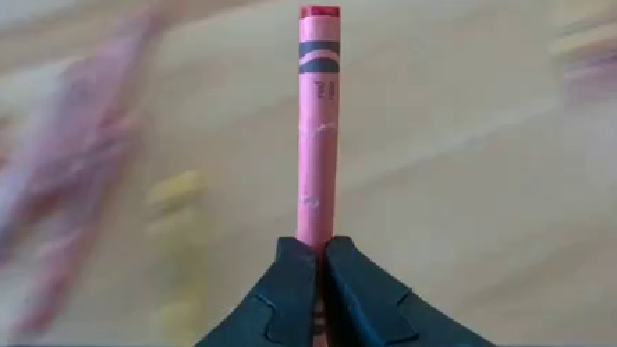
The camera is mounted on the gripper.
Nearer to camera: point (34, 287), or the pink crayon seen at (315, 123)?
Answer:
the pink crayon seen at (315, 123)
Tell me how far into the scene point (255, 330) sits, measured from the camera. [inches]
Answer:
2.4 in
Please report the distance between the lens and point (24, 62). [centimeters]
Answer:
16.9 cm
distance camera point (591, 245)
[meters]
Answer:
0.224 m
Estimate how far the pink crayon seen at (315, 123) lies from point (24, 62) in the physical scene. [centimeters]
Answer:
13.7 cm
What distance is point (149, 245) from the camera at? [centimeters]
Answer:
17.4 cm
